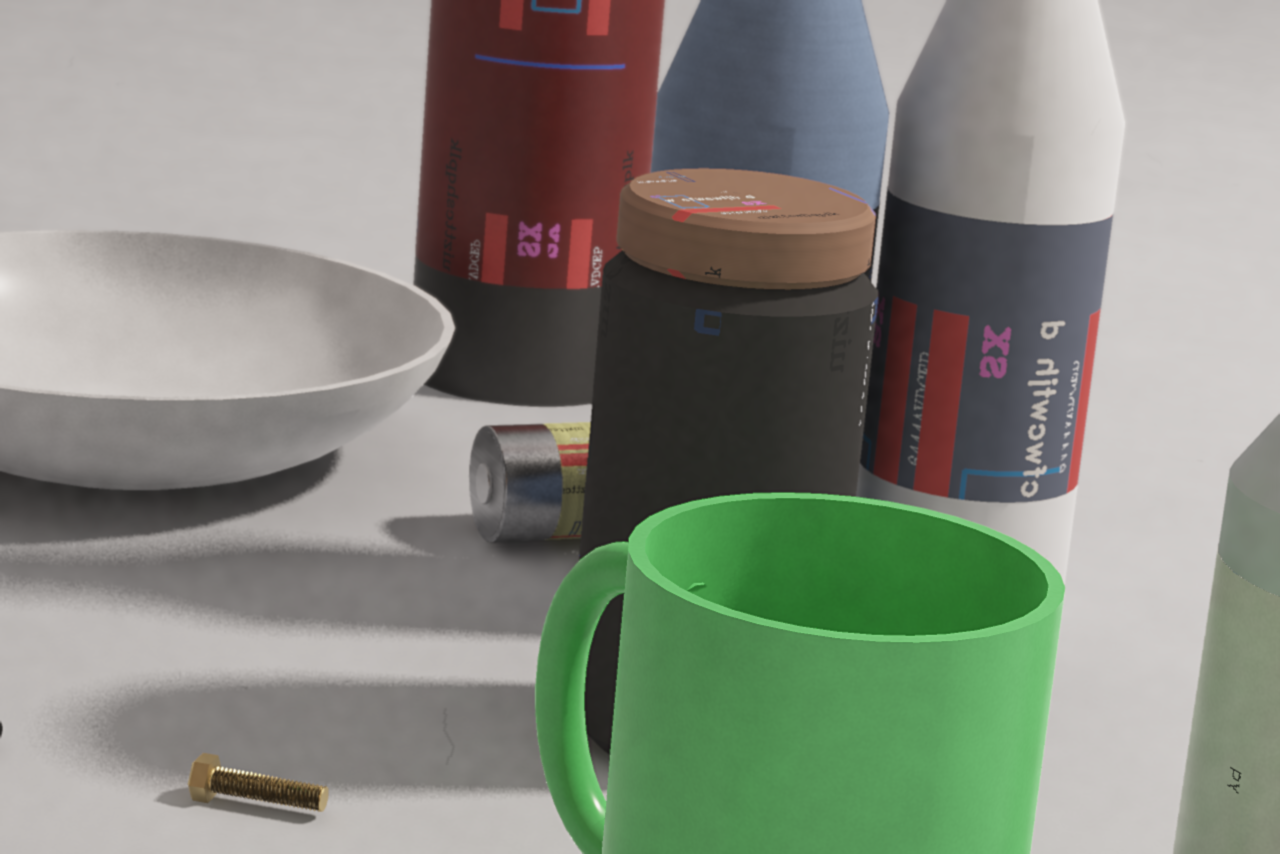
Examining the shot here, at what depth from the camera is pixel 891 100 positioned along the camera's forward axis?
62.05 inches

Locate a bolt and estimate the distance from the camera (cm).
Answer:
(251, 786), 65.6 cm

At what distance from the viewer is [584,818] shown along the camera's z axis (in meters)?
0.595

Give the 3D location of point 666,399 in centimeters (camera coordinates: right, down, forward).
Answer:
(0.6, -0.6, 66.5)

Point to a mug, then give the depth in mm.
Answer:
(805,700), 505 mm

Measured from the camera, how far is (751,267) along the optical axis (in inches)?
25.79

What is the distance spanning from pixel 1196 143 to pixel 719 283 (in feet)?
3.015

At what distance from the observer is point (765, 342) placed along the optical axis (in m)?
0.658

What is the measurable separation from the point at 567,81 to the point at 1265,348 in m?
0.329

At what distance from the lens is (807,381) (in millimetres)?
664

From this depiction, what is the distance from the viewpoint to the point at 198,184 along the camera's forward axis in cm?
124.7

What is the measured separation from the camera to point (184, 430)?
0.808 metres

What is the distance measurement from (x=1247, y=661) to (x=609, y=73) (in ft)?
1.404

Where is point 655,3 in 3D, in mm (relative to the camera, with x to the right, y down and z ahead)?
(5, -136, 959)

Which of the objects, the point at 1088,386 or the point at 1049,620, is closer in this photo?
the point at 1049,620

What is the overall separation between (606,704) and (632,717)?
16.2cm

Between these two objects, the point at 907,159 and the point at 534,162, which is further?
the point at 534,162

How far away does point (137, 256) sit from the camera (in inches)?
38.32

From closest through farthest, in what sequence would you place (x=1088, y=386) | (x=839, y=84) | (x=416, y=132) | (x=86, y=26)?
1. (x=839, y=84)
2. (x=1088, y=386)
3. (x=416, y=132)
4. (x=86, y=26)
